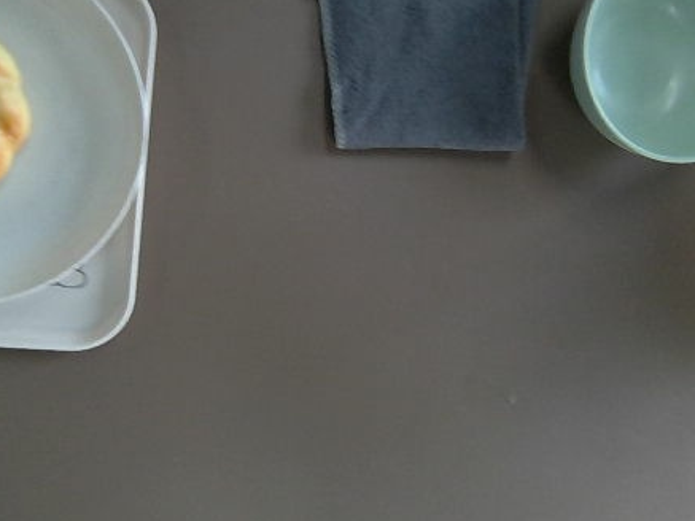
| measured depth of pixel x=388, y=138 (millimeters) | 463 |
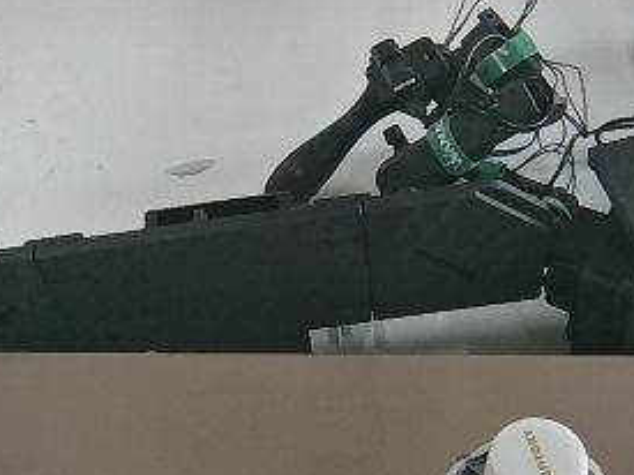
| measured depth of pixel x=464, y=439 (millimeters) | 557 |
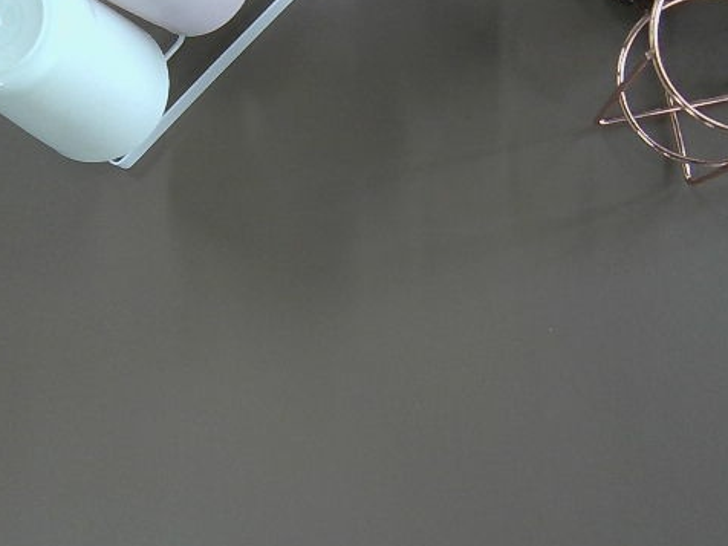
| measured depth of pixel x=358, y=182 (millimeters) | 425 |
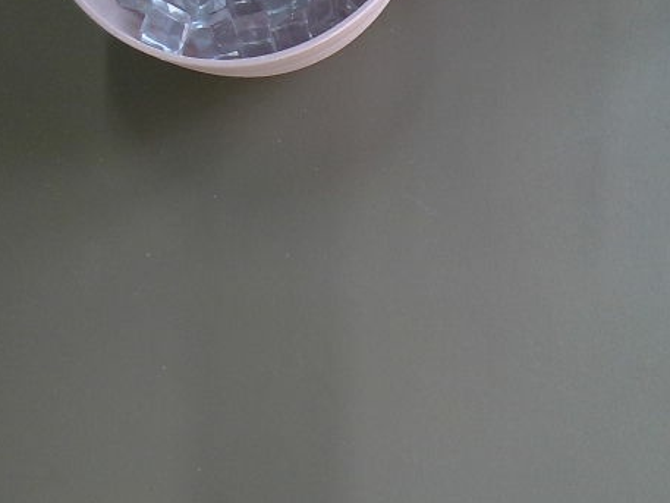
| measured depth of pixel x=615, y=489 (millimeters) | 380 |
